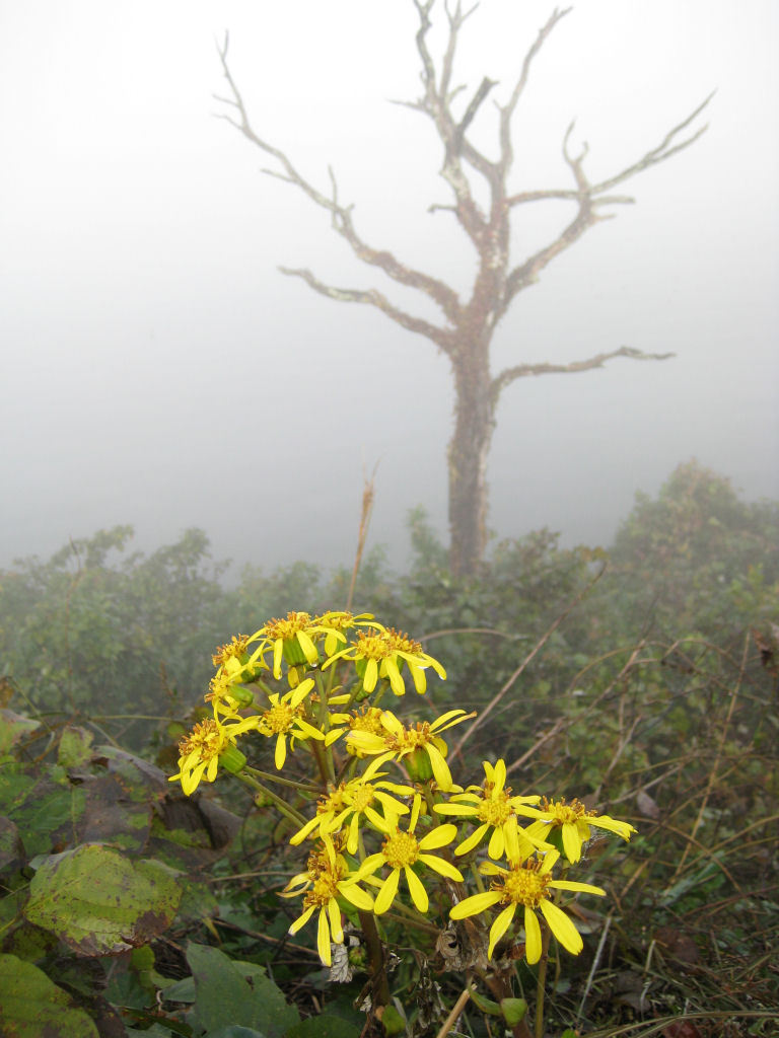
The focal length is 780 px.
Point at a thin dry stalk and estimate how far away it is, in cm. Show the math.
Position in the image: (717, 762)
Edges: (674, 882), (748, 636)
Size in pixels = √((748 − 674)² + (882 − 636)²) = 257 px
True size ≈ 22.7 cm
Distance from the camera = focal length × true size ÷ size in pixels = 780 × 22.7 ÷ 257 = 68.9 cm
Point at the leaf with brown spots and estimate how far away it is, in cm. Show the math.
Position in the image: (101, 900)
Edges: (31, 896), (176, 902)
Size in pixels = √((176 − 31)² + (902 − 896)²) = 145 px
True size ≈ 5.7 cm
Distance from the camera = focal length × true size ÷ size in pixels = 780 × 5.7 ÷ 145 = 30.7 cm
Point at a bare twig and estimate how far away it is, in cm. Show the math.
Position in the image: (524, 665)
Edges: (451, 759), (604, 566)
Size in pixels = √((604 − 451)² + (759 − 566)²) = 246 px
True size ≈ 17.4 cm
Distance from the camera = focal length × true size ÷ size in pixels = 780 × 17.4 ÷ 246 = 55.2 cm
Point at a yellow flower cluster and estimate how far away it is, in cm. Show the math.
Position in the image: (379, 805)
Edges: (217, 652), (581, 945)
Size in pixels = √((581 − 217)² + (945 − 652)²) = 467 px
True size ≈ 18.3 cm
Distance from the camera = focal length × true size ÷ size in pixels = 780 × 18.3 ÷ 467 = 30.6 cm
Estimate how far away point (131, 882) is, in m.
0.308
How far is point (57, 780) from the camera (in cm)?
38.7
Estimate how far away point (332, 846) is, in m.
0.288
